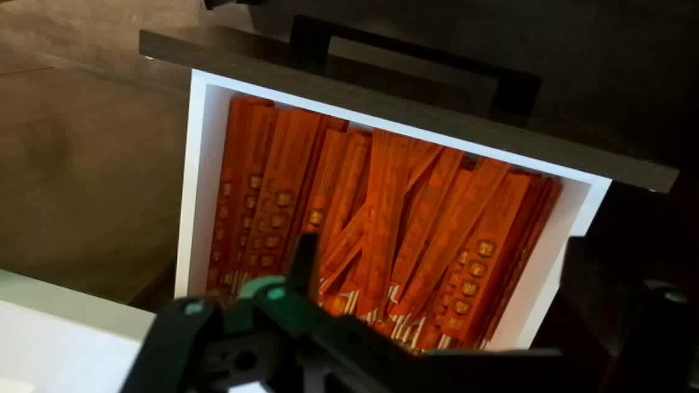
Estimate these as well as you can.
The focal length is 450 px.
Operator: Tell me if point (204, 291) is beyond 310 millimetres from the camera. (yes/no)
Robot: yes
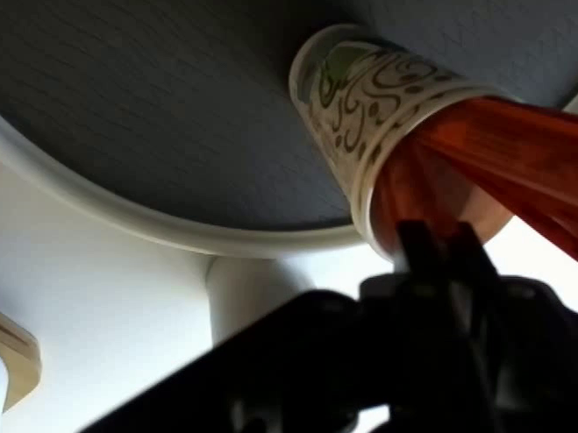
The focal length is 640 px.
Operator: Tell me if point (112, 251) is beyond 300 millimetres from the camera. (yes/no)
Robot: yes
